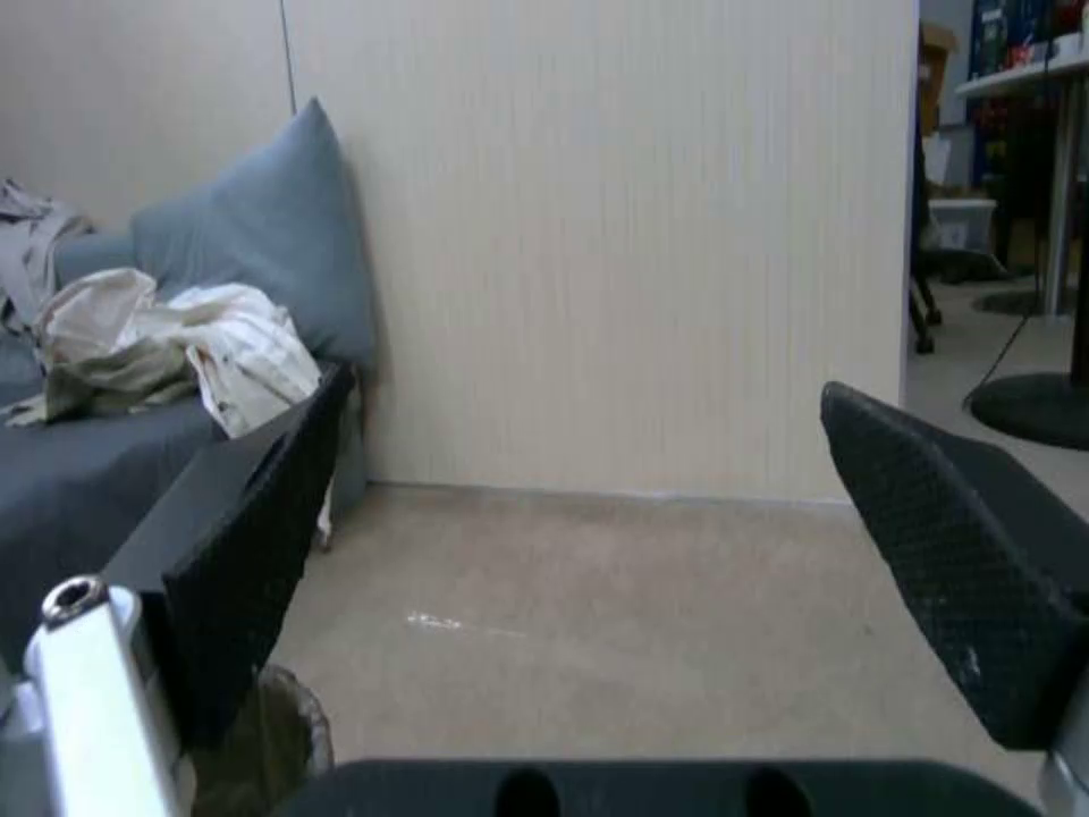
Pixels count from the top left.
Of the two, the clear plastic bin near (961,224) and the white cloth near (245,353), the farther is the clear plastic bin.
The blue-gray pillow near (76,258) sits 143.7 centimetres from the camera.
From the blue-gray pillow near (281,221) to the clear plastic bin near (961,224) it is 327.9 centimetres.
